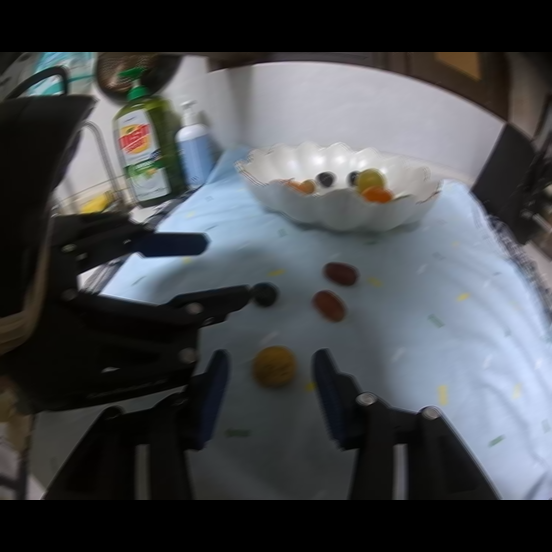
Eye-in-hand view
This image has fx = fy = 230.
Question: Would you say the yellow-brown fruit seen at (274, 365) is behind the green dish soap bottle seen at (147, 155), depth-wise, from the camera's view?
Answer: No.

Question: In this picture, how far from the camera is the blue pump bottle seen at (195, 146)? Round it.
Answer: Approximately 36 cm.

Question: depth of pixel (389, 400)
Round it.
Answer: Approximately 12 cm.

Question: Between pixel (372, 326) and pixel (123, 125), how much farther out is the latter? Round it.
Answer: Approximately 11 cm.

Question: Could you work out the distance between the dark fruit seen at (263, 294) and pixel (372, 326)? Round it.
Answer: Approximately 9 cm.

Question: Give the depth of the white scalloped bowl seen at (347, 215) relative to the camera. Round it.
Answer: Approximately 21 cm.

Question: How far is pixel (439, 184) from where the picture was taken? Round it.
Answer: Approximately 23 cm.

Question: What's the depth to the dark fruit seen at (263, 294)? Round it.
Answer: Approximately 19 cm.

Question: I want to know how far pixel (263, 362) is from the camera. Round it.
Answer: Approximately 13 cm.

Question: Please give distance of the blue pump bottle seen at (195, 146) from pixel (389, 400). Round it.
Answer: Approximately 45 cm.

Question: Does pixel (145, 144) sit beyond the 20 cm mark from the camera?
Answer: Yes.

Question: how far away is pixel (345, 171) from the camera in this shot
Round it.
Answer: Approximately 39 cm.

